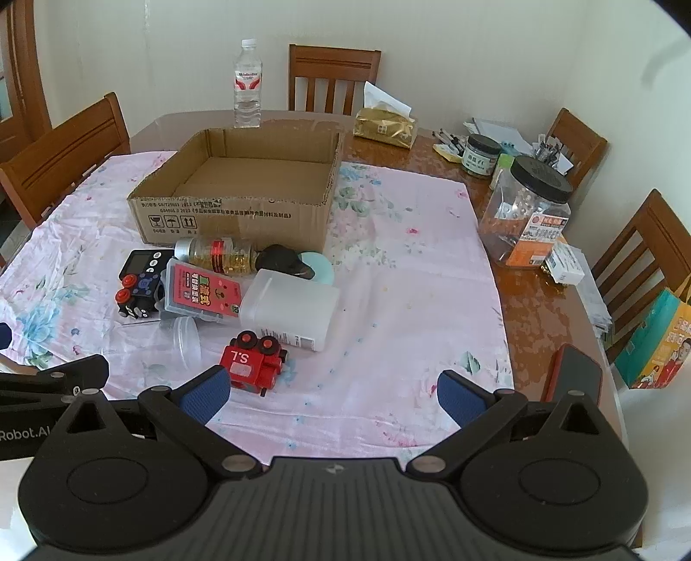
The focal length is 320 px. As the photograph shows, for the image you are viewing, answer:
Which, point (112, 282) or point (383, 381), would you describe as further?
point (112, 282)

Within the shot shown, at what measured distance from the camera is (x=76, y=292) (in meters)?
0.314

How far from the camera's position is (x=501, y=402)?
0.262 ft

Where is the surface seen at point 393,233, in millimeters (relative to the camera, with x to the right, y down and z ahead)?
(80, -85, 427)

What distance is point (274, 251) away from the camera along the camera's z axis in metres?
0.344

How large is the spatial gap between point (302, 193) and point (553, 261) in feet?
1.248

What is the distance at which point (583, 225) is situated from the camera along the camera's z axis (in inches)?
41.04

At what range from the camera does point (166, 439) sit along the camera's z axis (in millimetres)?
66

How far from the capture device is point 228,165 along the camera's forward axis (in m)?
0.500

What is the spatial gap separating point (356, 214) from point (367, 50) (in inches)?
42.35

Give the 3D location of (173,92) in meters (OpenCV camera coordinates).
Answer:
(-0.791, -1.002, 1.206)

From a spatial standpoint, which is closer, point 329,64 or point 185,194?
point 185,194

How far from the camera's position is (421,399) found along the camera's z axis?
10.88 inches

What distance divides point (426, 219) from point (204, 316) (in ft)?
1.119

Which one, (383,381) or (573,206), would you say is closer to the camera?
(383,381)

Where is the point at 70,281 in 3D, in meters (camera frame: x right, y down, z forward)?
(-0.353, -0.020, 0.322)

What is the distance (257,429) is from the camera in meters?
0.247

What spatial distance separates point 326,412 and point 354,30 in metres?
1.404

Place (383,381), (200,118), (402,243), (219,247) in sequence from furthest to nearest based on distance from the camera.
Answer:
(200,118), (402,243), (219,247), (383,381)

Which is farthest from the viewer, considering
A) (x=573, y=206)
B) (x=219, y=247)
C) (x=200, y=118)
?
(x=573, y=206)

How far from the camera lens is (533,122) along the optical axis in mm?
1171

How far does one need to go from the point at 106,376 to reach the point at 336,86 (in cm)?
139.9

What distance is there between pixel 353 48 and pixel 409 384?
1361 mm
